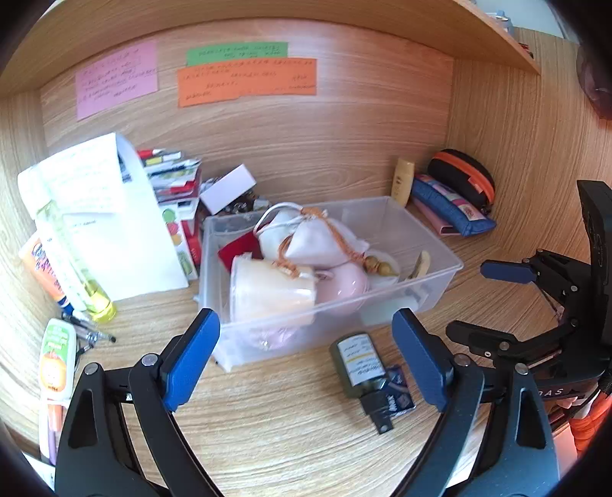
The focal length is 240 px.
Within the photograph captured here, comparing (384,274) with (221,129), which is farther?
(221,129)

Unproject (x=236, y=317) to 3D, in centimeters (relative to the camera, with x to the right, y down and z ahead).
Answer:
(-5.1, 5.1, 16.2)

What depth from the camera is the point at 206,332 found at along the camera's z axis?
0.09 metres

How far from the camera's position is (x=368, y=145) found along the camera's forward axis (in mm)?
394

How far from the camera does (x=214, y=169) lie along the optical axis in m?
0.33

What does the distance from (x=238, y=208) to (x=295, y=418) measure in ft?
0.86

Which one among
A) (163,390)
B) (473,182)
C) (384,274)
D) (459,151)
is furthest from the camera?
(459,151)

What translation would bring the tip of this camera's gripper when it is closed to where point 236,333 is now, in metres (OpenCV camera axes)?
(-0.051, 0.028, 0.029)

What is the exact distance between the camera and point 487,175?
321 millimetres

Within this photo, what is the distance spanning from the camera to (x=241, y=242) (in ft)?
0.80

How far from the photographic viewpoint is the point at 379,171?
43.6 centimetres

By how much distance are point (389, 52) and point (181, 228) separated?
43.8 cm

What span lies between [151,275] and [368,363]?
0.878 feet

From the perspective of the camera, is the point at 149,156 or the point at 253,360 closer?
the point at 253,360

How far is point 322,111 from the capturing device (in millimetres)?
333

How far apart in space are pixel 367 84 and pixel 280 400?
45.7 centimetres

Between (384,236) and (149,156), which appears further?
(384,236)

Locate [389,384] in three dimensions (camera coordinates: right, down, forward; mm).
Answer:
(75, 125, 177)

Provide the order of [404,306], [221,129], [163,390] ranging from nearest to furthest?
[163,390]
[404,306]
[221,129]

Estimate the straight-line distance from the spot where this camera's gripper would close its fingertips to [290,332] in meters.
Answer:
0.07

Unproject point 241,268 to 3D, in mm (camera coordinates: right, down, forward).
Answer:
(-49, 16, 172)

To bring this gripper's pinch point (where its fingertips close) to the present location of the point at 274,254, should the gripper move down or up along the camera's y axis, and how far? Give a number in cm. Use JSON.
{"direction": "up", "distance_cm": 2.9}

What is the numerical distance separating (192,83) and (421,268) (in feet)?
1.24

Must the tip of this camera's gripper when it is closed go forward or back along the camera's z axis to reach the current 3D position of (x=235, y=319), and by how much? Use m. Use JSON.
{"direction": "forward", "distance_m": 0.032}

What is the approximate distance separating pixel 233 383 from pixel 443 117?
59.0cm

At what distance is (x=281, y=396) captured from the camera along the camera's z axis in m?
0.18

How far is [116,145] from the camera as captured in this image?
0.434ft
